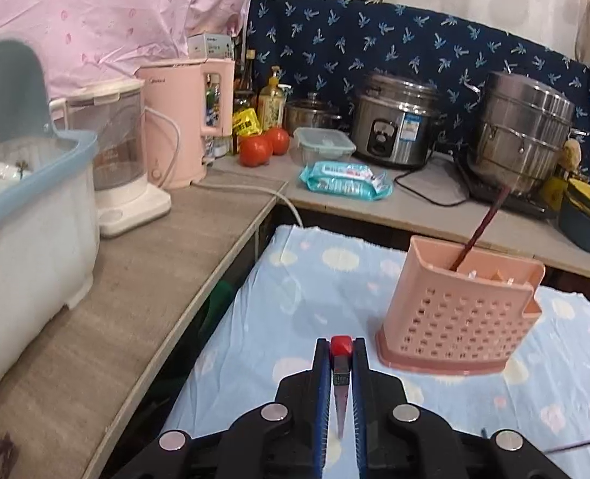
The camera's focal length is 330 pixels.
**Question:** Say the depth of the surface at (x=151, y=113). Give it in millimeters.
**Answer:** 525

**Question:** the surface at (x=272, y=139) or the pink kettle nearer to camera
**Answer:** pink kettle

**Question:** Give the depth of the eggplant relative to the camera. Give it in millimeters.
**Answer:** not visible

